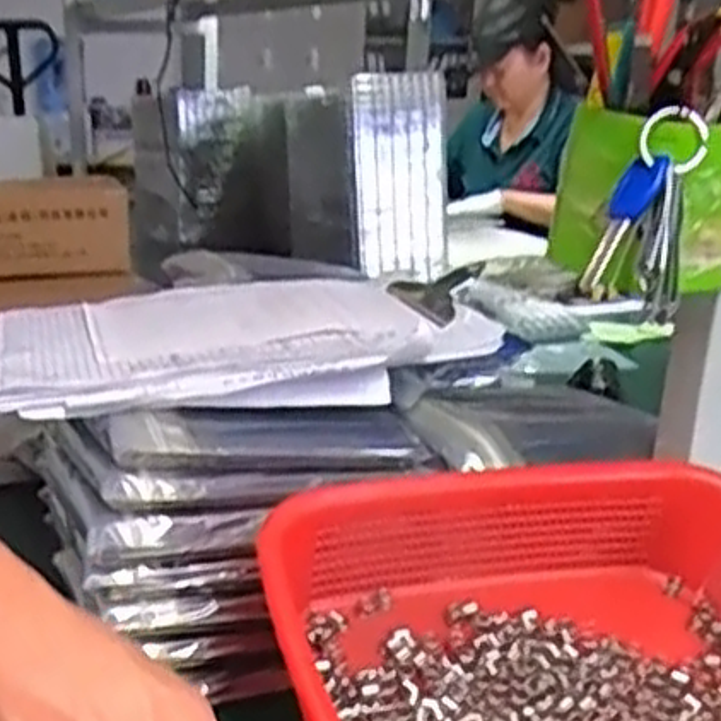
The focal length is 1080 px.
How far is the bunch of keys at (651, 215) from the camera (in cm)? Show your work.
Endpoints: (675, 106), (608, 298)
Real size ≈ 9.5 cm
Size in pixels = sqrt((675 - 608)^2 + (298 - 106)^2) = 203 px
Distance from the camera = focal length * real size / size in pixels = 1080 * 9.5 / 203 = 50.5 cm
